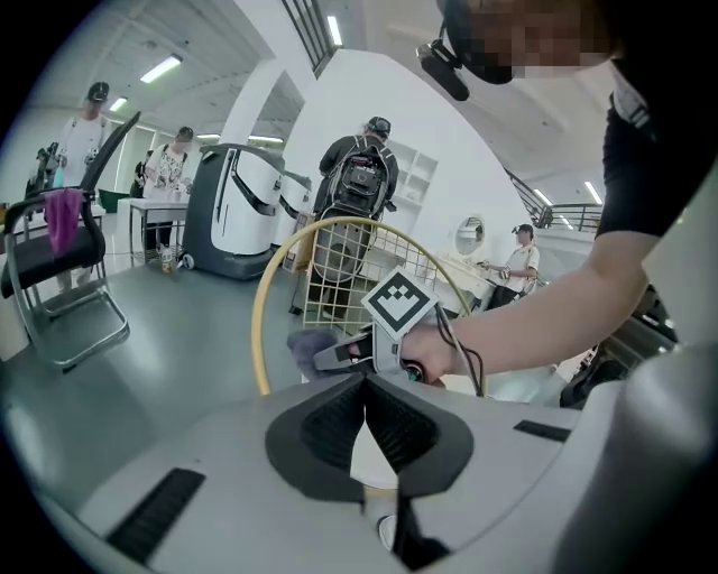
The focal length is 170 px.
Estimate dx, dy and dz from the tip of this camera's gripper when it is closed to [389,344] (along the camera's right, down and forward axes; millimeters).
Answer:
(22, 6, 67)

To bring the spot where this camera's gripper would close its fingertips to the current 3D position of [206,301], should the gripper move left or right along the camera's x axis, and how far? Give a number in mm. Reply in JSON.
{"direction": "left", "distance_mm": 1061}

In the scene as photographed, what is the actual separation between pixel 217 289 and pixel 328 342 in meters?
1.31

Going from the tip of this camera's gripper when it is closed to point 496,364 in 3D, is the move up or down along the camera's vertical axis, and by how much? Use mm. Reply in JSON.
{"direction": "down", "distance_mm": 36}

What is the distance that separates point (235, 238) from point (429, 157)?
229.6cm

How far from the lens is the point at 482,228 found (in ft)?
6.73

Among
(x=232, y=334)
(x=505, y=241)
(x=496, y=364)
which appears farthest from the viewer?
(x=505, y=241)

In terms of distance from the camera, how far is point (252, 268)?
125.5 cm

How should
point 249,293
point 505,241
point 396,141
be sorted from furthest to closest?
point 505,241 > point 396,141 > point 249,293

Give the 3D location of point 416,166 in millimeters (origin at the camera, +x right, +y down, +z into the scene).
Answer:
(694, -1581, 1838)

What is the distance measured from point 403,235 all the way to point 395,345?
0.36 metres

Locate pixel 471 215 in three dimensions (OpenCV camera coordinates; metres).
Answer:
(1.510, -1.025, 2.004)

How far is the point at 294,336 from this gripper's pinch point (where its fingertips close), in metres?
0.21

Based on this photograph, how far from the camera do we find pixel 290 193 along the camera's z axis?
1601mm

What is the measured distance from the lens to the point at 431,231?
2.09m

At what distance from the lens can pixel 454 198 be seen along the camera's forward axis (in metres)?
1.94

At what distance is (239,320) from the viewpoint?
3.010 ft

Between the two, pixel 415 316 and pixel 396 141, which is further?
pixel 396 141

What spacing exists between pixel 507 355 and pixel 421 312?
121 millimetres

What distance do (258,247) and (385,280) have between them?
1.46 metres

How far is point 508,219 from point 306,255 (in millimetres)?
2937

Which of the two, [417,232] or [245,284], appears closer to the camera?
[245,284]

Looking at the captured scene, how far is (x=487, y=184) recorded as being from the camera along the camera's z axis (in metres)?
1.85

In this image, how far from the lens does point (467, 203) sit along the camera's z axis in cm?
195.4

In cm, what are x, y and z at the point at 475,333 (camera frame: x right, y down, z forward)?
(13.1, 5.1, 17.4)

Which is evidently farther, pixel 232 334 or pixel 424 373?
pixel 232 334

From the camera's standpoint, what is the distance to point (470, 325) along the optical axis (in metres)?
0.18
